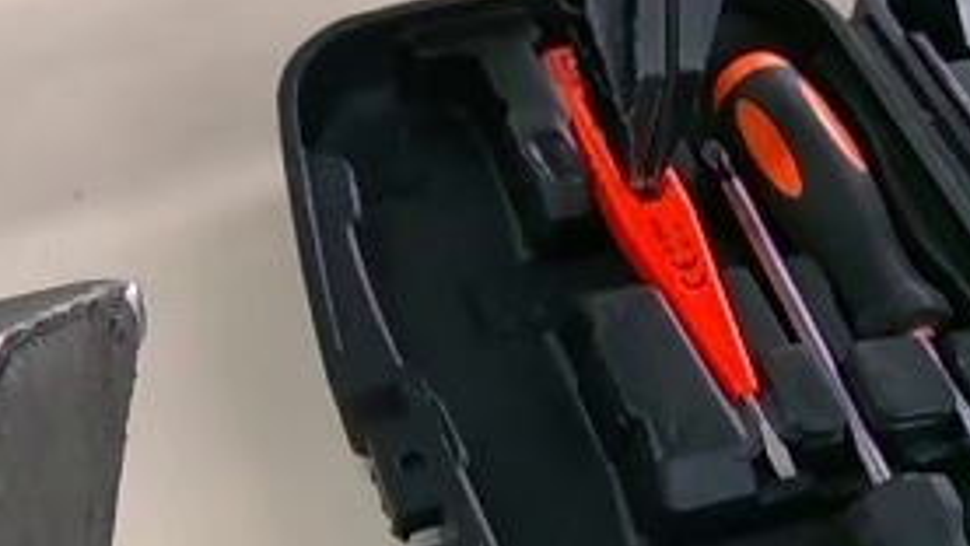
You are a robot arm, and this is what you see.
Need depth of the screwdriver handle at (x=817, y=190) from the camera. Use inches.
11.7 in
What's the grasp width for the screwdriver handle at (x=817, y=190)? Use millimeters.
22 mm
